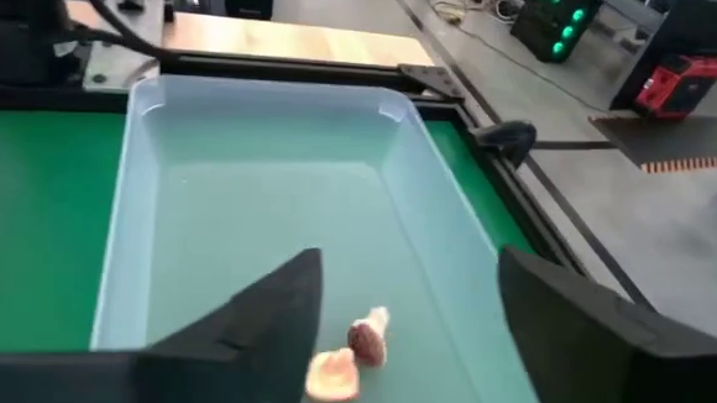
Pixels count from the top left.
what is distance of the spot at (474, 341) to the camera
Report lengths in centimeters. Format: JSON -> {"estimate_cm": 23.9}
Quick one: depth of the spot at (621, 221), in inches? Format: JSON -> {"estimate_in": 70.7}
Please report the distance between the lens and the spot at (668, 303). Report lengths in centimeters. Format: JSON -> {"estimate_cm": 151.8}
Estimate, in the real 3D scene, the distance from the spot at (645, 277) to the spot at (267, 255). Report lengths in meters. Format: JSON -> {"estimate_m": 1.811}
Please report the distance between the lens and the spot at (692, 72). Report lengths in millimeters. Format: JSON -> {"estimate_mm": 2374}
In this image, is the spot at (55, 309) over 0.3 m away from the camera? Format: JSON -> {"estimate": false}
